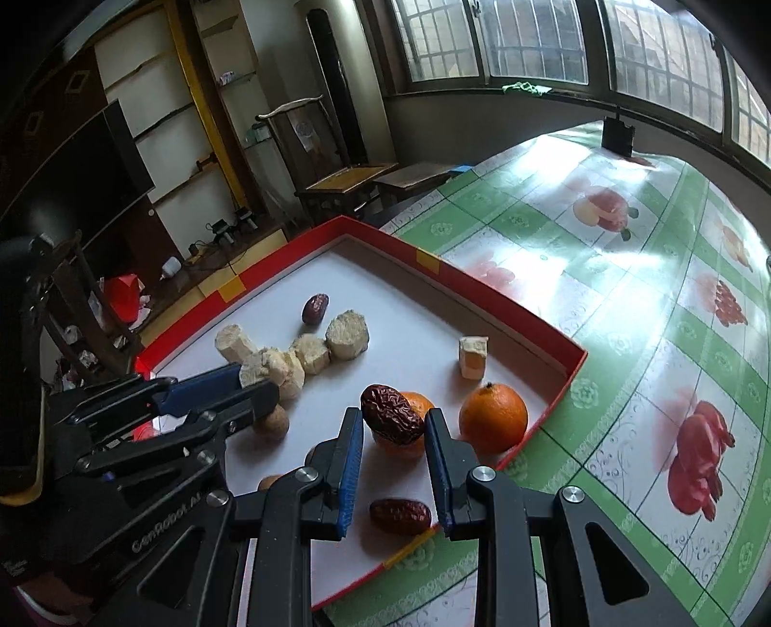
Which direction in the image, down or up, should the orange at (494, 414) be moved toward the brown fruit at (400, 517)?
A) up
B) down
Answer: B) down
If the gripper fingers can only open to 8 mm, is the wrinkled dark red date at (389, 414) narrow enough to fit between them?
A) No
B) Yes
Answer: A) No
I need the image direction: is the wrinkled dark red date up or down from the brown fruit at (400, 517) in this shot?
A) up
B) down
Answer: A) up
